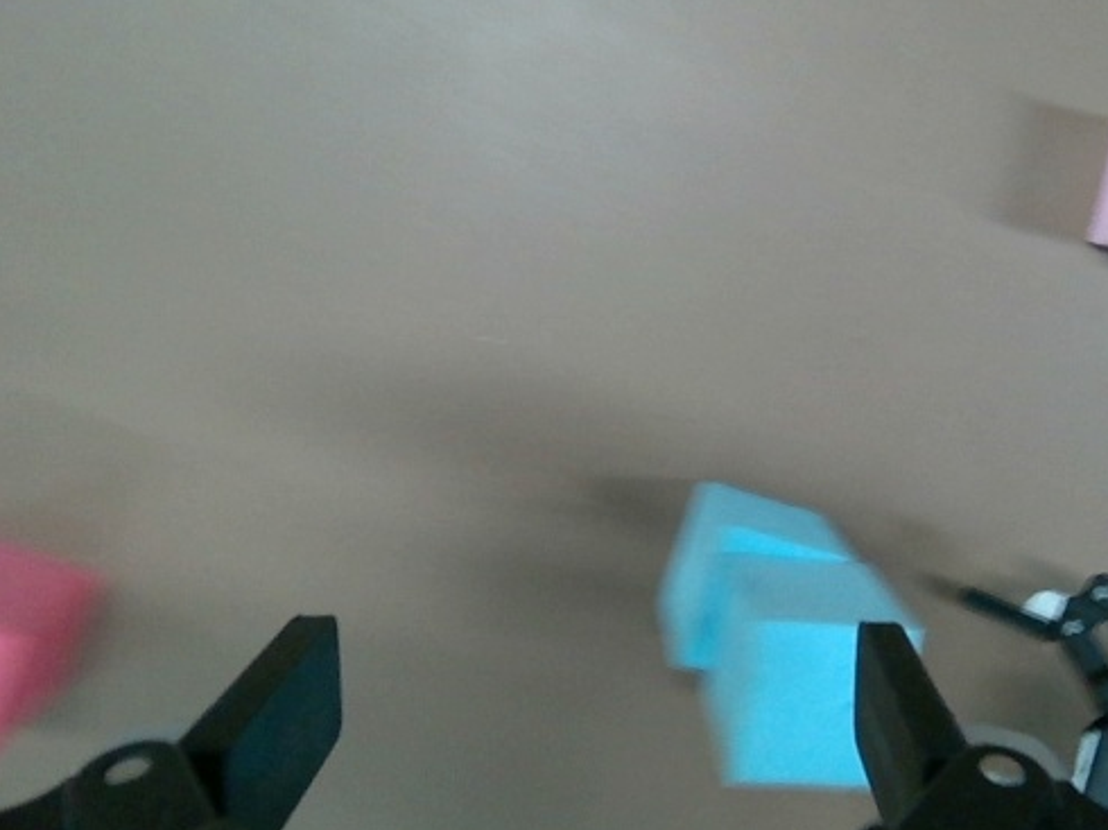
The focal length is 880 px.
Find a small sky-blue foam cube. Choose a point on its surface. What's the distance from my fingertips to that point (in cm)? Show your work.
Where the fingertips would meet: pixel (601, 640), depth ≈ 16.4 cm
Small sky-blue foam cube: pixel (781, 681), depth ≈ 29.7 cm
Ahead = object depth - fingertip depth = 29.7 - 16.4 = 13.3 cm
Right of the fingertips ≈ 5.3 cm
Down from the fingertips ≈ 6.5 cm
Straight-line distance = sqrt(ahead^2 + right^2 + down^2) = sqrt(13.3^2 + 5.3^2 + 6.5^2) = 15.7 cm
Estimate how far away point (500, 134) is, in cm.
38.4
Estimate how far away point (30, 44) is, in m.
0.360
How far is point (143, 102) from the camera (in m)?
0.367
